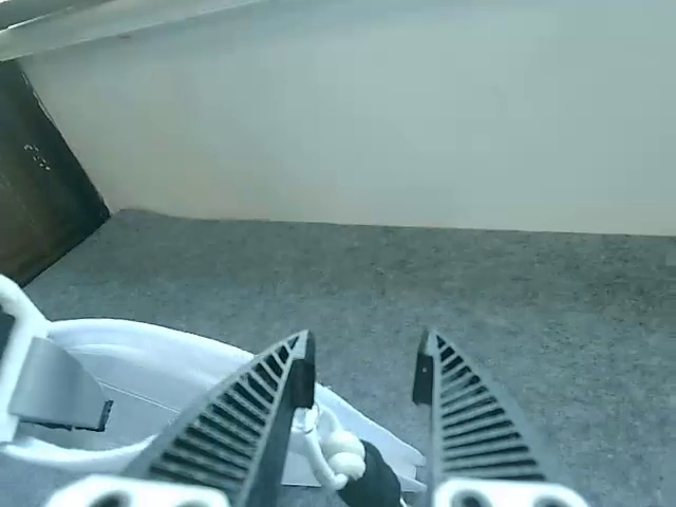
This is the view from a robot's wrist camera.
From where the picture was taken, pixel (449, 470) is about 8.2 centimetres away.
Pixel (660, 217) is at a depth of 39.7 centimetres.
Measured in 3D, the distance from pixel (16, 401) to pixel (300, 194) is 41.1 centimetres.
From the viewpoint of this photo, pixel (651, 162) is 37.4 centimetres away.
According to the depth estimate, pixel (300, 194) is 54.3 centimetres from the camera.
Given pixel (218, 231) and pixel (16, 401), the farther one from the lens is pixel (218, 231).
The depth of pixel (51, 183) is 63.8 centimetres.
